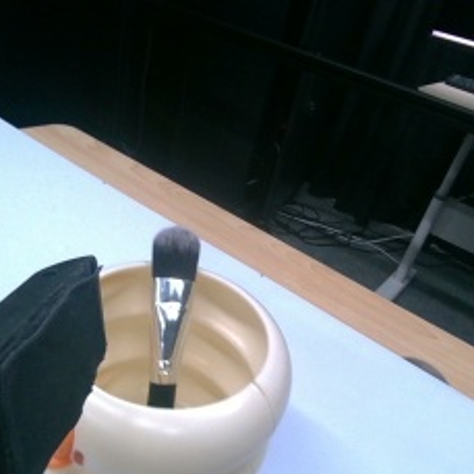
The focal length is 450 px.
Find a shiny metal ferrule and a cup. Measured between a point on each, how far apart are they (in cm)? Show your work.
Shiny metal ferrule: pixel (170, 292), depth ~ 19.7 cm
Cup: pixel (143, 450), depth ~ 13.8 cm
Difference in the image plane ~ 4.3 cm
Depth difference = 19.7 - 13.8 = 5.9 cm
Total distance = sqrt(difference in the image plane**2 + depth difference**2) = sqrt(4.3**2 + 5.9**2) = 7.3 cm
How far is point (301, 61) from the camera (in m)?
1.061
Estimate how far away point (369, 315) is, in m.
0.418
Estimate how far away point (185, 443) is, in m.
0.141
